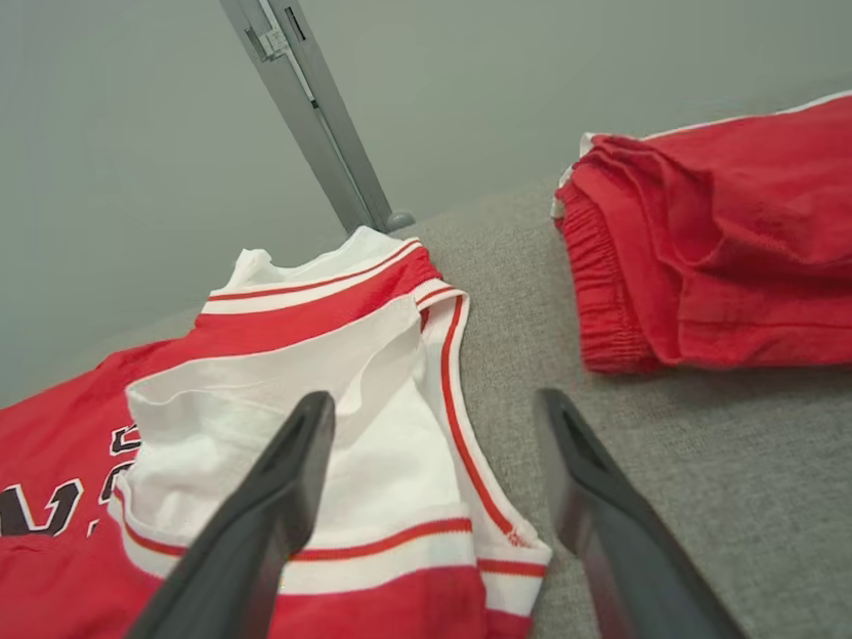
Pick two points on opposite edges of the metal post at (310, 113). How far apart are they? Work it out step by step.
Real span ≈ 7.3 cm
Edge pixels: (287, 126), (341, 97)
Span in pixels = √((341 - 287)² + (126 - 97)²) = 61 px
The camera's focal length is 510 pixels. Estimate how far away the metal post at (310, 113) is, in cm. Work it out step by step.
Distance = focal length × real span / span in pixels = 510 × 7.3 / 61 = 61.0 cm
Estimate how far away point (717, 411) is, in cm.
15.7
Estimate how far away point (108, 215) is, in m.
0.665
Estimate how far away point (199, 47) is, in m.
0.546
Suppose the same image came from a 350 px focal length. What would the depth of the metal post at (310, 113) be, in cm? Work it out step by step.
Distance = focal length × real span / span in pixels = 350 × 7.3 / 61 = 41.9 cm
